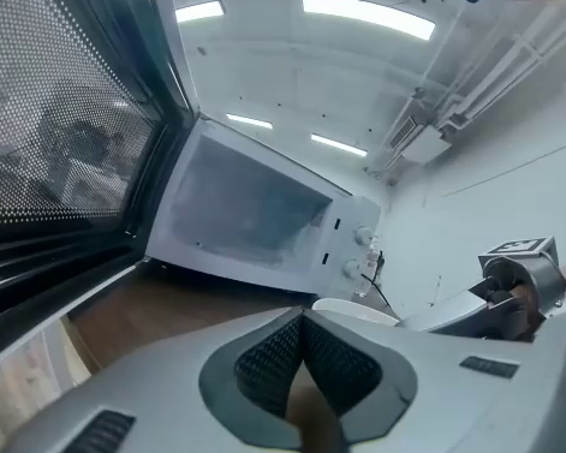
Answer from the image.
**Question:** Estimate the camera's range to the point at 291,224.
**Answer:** 1.6 feet.

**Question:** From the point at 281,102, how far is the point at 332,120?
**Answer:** 3.8 feet.

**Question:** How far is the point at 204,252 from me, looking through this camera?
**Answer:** 1.0 feet.

